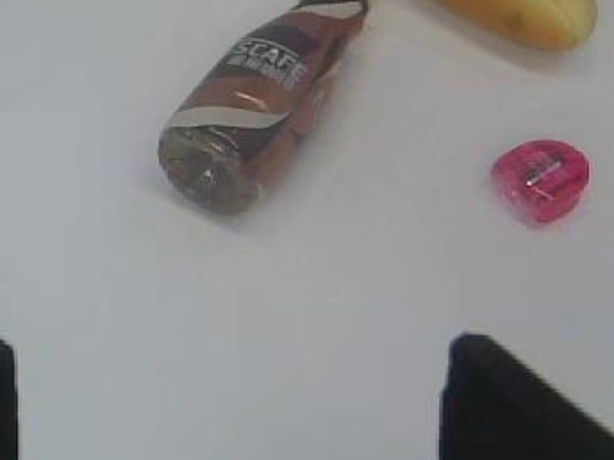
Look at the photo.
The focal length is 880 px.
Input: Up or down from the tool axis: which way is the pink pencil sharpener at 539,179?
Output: down
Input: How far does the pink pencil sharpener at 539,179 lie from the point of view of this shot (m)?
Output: 0.417
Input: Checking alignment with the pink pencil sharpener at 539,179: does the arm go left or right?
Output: right
